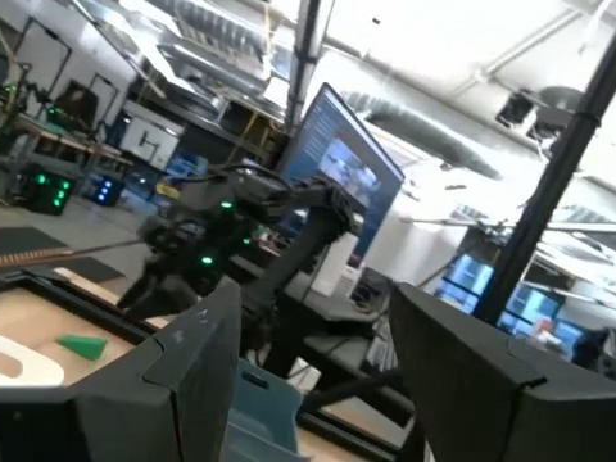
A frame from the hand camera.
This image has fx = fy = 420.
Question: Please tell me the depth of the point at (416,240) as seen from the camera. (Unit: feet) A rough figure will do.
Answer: 16ft.

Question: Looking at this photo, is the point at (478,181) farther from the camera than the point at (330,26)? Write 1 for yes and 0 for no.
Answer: 1

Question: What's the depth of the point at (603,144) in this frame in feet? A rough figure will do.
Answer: 13ft.

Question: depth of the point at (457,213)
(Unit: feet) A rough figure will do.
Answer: 16ft.

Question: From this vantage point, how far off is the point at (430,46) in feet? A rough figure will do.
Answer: 12ft.

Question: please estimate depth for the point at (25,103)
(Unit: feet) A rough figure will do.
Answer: 13ft.

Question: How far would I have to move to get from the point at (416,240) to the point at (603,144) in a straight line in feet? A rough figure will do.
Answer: 6ft.

